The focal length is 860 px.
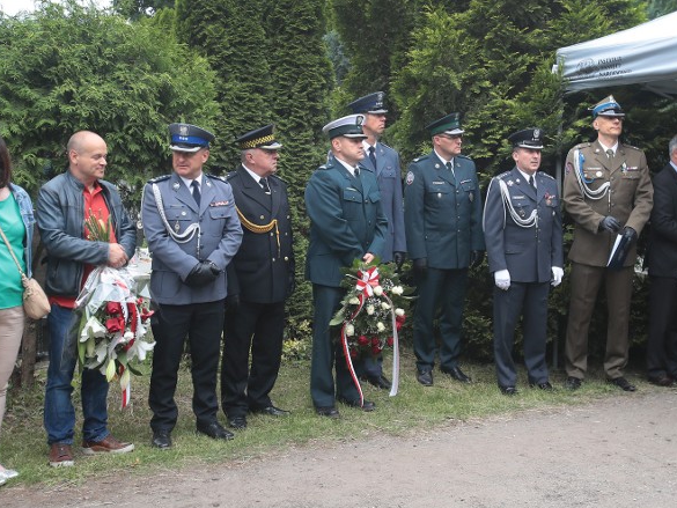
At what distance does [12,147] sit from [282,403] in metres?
2.46

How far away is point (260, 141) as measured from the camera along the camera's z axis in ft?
18.1

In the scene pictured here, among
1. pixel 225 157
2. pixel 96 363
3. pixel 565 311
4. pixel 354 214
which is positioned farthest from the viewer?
pixel 225 157

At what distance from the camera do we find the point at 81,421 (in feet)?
18.4

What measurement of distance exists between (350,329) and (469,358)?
2.10m

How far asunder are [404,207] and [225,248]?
6.50ft

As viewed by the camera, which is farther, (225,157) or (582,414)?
(225,157)

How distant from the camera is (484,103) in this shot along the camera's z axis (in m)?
7.14

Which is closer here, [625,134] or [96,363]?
[96,363]

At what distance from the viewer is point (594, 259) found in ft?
21.4

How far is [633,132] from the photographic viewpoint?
7176 mm

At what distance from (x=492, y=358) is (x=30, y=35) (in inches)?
174

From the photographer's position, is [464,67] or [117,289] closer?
[117,289]

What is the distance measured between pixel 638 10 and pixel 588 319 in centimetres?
287

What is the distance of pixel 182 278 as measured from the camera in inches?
195

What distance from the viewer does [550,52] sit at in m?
7.13

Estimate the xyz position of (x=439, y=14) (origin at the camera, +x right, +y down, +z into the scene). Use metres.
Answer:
(0.85, -2.03, 7.26)

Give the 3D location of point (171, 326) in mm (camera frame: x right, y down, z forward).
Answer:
(-958, 420, 5052)

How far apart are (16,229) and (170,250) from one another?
812mm

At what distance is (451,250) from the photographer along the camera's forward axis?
6.54 m

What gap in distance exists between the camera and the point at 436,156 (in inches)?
260

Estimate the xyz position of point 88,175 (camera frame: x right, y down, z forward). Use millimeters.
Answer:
(-1371, -433, 4832)

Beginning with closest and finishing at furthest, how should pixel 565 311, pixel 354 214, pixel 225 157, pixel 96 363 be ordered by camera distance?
pixel 96 363, pixel 354 214, pixel 565 311, pixel 225 157
